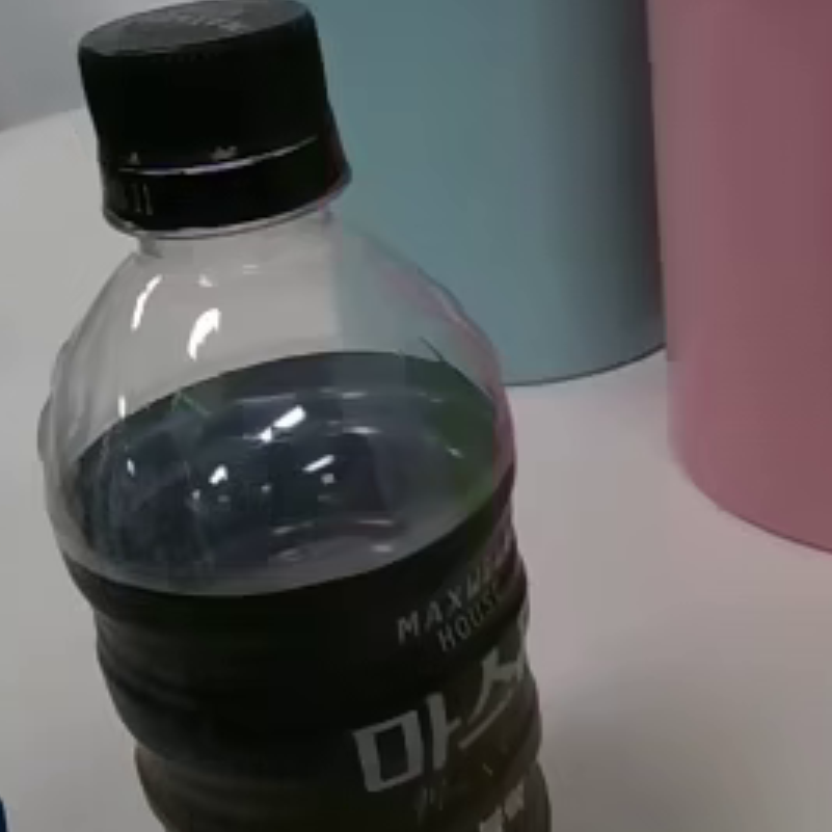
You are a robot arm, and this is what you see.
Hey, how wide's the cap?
2.8 cm
